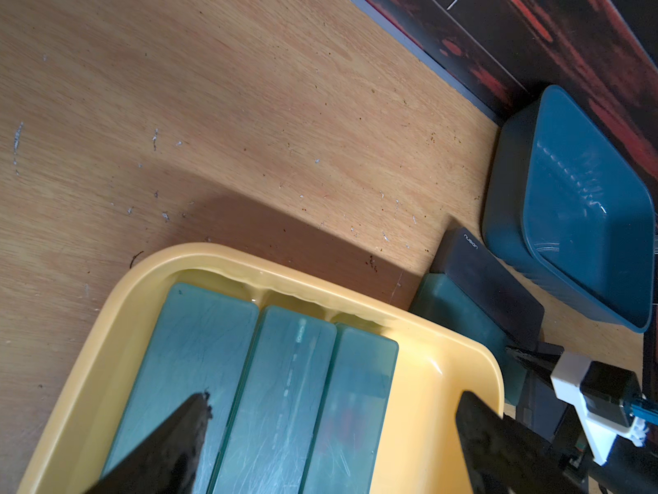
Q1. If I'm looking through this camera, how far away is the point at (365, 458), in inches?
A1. 10.0 inches

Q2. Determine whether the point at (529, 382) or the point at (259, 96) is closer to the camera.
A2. The point at (259, 96)

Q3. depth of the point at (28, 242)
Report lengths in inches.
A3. 7.6 inches

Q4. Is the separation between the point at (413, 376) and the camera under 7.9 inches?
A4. No

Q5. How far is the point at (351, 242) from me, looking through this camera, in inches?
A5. 12.3 inches

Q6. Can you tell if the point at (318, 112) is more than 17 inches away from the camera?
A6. No

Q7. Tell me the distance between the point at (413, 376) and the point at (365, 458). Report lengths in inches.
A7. 4.2 inches

